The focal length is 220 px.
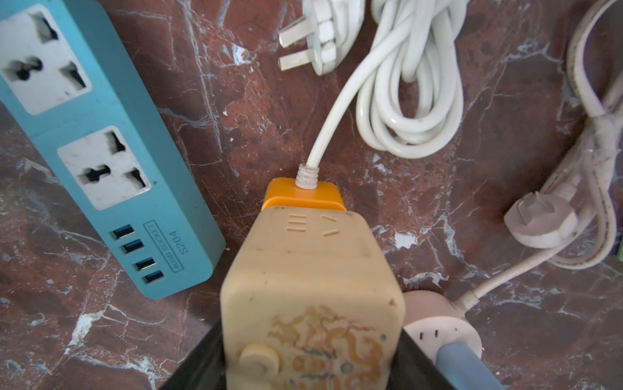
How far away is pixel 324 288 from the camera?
61 millimetres

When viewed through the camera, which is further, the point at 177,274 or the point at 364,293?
the point at 177,274

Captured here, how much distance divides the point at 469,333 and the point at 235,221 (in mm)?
207

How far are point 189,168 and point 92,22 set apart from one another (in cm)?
7.9

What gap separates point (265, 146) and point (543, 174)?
0.721ft

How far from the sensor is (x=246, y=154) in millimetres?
149

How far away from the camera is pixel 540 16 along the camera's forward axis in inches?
5.55

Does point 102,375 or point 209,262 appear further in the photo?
point 102,375

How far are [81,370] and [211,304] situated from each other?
0.425 ft

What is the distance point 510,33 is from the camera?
142 mm

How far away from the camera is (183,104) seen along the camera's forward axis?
0.448 ft

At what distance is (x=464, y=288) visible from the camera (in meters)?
0.203

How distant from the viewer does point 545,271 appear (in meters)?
0.206

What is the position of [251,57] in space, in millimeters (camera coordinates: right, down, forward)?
(-32, -79, 133)

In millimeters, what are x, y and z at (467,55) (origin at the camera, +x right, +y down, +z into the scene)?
(107, -86, 144)

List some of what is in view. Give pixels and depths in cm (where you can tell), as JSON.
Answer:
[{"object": "cord", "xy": [324, 132]}, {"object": "blue strip", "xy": [111, 161], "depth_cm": 11.4}, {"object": "plug", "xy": [313, 269]}]

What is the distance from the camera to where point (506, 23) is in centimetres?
14.0

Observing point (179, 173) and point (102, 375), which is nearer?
point (179, 173)
